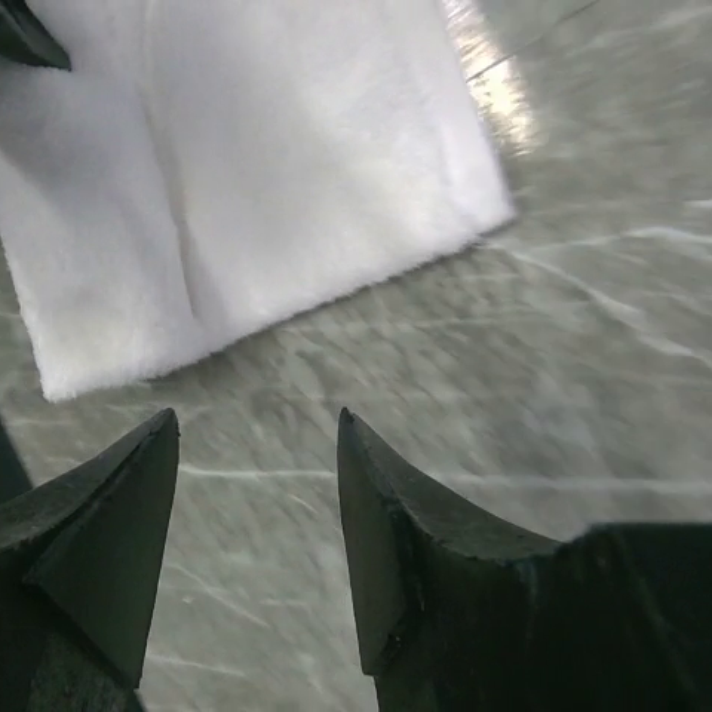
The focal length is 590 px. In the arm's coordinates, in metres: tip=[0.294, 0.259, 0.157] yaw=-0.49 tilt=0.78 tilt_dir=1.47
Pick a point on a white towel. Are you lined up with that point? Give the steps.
White towel: at (236, 163)
Going straight down, the gripper lands at: (375, 346)
Gap right in the image ≈ -0.072 m
Gap up in the image ≈ 0.088 m
Image right, in the arm's axes = (cos(yaw), sin(yaw)) = (cos(-0.49), sin(-0.49)) = (0.882, -0.471)
Image up, in the arm's axes = (-sin(yaw), cos(yaw)) = (0.471, 0.882)
Move = gap right × image right + gap up × image up = -0.072 × (0.882, -0.471) + 0.088 × (0.471, 0.882) = (-0.022, 0.112) m
Goal = tip + move = (0.294, 0.259) + (-0.022, 0.112) = (0.272, 0.371) m
Length of the move = √((-0.022)² + 0.112²) = 0.114 m
Lined up (within 0.02 m)? 0.114 ≥ 0.02, so no
